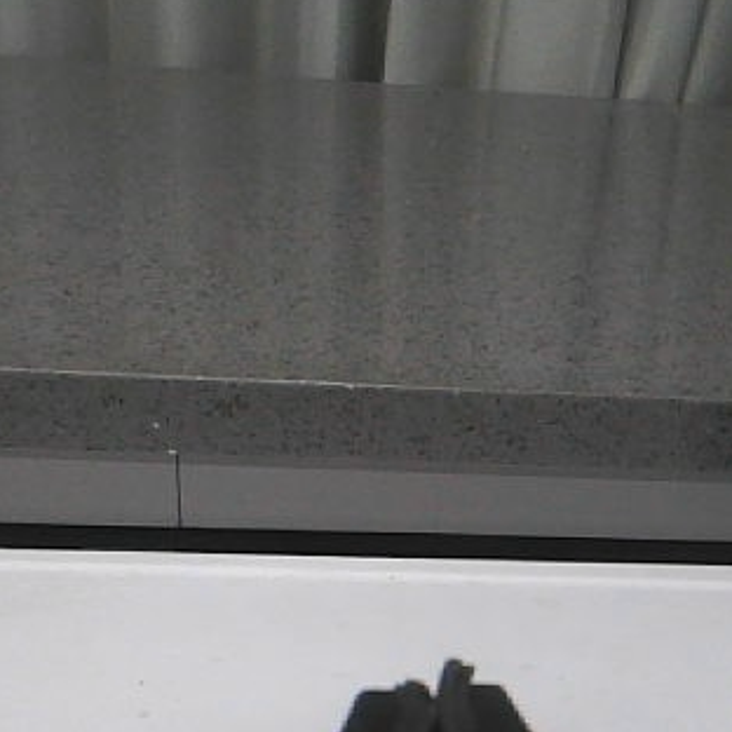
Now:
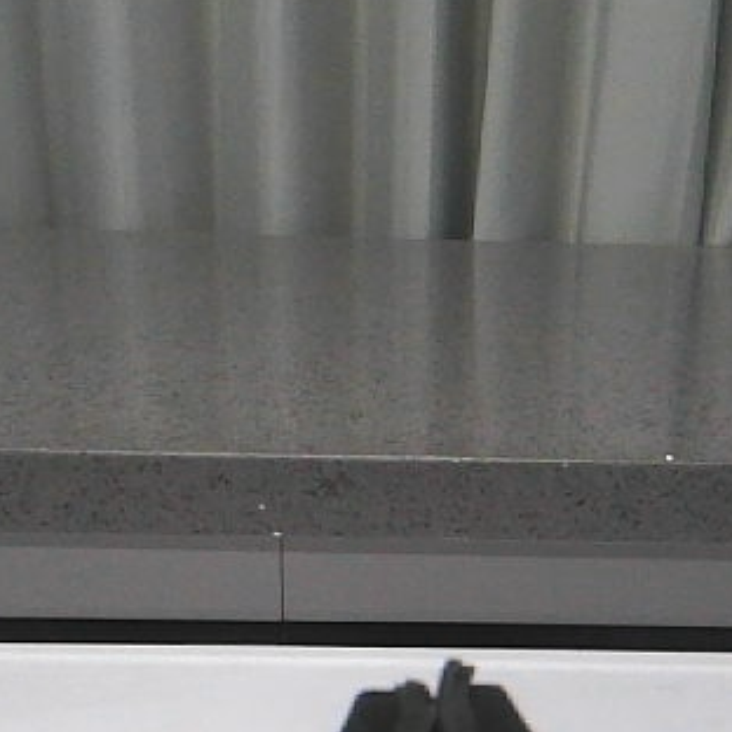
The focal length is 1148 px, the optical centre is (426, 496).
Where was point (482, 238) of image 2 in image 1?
[392, 80]
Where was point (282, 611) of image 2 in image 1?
[174, 518]
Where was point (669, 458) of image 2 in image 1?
[557, 387]
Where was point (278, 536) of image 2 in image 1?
[173, 453]
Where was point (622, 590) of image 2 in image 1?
[508, 504]
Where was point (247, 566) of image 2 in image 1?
[143, 477]
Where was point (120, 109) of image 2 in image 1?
out of view
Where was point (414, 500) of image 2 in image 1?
[307, 423]
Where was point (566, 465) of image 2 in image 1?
[457, 393]
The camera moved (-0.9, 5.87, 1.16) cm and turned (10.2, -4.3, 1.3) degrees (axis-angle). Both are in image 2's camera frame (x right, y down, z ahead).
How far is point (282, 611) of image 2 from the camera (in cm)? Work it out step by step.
Match in image 1: (174, 518)
Lens distortion: small
Without the rotation = (174, 518) rotated by (-10.2, 4.3, -1.3) degrees = (262, 729)
Shift in y = 729 - 611 = 118 px
Pixels from centre = 729 - 496 = 233 px
Depth = (focal length * move down - pixels from centre * move ahead) / shift = (1148 * 5.87 - 233 * 1.16) / 118 = (6738.76 - 270.28) / 118 = 6468.48 / 118 = 54.8 cm
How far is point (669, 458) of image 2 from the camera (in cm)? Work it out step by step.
Match in image 1: (557, 387)
Lens distortion: small
Without the rotation = (557, 387) rotated by (-10.2, 4.3, -1.3) degrees = (645, 588)
Shift in y = 588 - 458 = 130 px
Pixels from centre = 588 - 496 = 92 px
Depth = (focal length * move down - pixels from centre * move ahead) / shift = (1148 * 5.87 - 92 * 1.16) / 130 = (6738.76 - 106.72) / 130 = 6632.04 / 130 = 51.0 cm
